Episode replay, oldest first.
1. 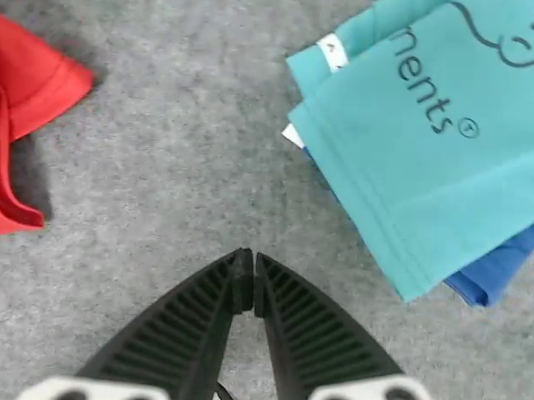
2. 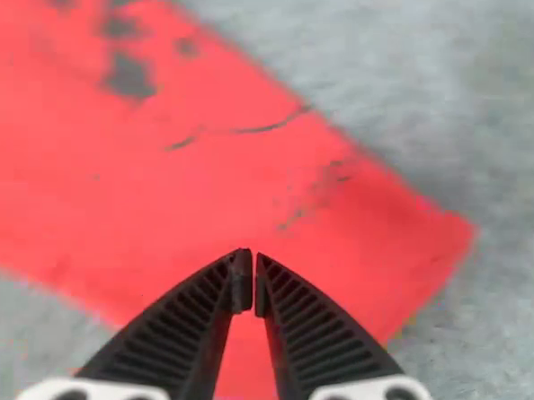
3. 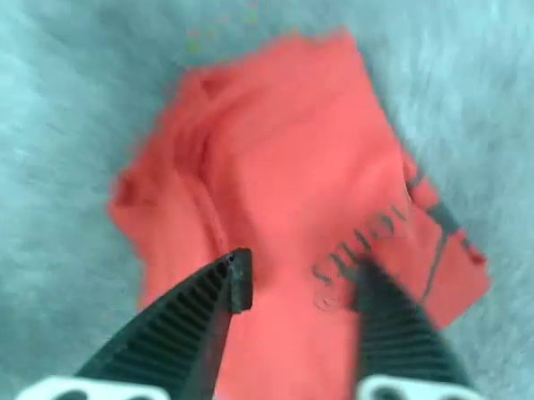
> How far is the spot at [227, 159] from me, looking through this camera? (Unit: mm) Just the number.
191
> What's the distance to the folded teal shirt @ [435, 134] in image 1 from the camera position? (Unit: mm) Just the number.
200
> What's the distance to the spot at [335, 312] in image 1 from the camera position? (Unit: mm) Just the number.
101
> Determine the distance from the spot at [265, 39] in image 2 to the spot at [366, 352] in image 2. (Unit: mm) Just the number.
135
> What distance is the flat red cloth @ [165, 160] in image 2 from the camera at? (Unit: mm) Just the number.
187
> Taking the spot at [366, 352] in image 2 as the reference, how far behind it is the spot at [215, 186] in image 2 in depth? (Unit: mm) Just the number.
106
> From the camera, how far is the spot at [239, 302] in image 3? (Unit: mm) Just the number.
119
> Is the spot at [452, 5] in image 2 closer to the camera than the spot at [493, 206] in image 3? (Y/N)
Y
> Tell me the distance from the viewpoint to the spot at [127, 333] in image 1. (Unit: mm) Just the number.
92
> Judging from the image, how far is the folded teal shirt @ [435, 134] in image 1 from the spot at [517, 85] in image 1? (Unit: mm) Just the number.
48
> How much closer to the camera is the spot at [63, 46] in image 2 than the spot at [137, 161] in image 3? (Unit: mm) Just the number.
28
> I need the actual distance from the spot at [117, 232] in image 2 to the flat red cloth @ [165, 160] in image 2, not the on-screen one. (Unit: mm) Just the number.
43
